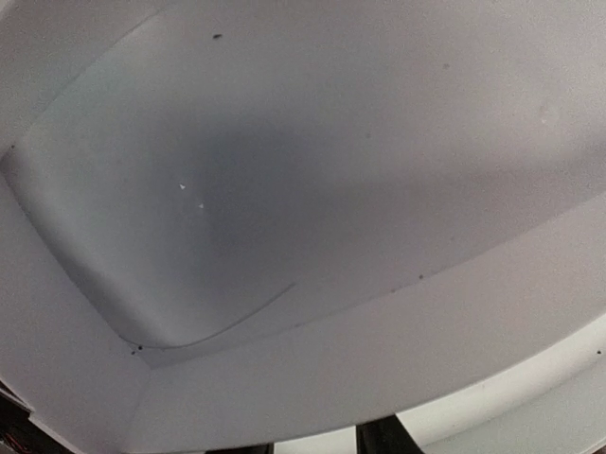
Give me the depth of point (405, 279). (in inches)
Close to 3.0 in.
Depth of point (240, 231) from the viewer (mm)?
Its depth is about 68 mm.
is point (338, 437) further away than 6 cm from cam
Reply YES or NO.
YES.
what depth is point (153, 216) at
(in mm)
The camera is 65 mm from point (153, 216).
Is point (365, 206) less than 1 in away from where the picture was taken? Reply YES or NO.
NO.
